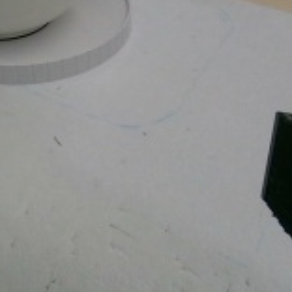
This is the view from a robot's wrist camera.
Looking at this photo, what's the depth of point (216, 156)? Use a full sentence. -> The distance between the lens and point (216, 156) is 23.6 cm.
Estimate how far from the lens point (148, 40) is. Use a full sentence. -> Point (148, 40) has a depth from the camera of 31.7 cm.
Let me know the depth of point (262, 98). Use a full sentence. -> The camera sees point (262, 98) at a depth of 27.8 cm.
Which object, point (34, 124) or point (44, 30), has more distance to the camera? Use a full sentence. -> Of point (34, 124) and point (44, 30), the one with the larger depth is point (44, 30).
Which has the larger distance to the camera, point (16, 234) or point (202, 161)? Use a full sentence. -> Between point (16, 234) and point (202, 161), the object deeper in the scene is point (202, 161).
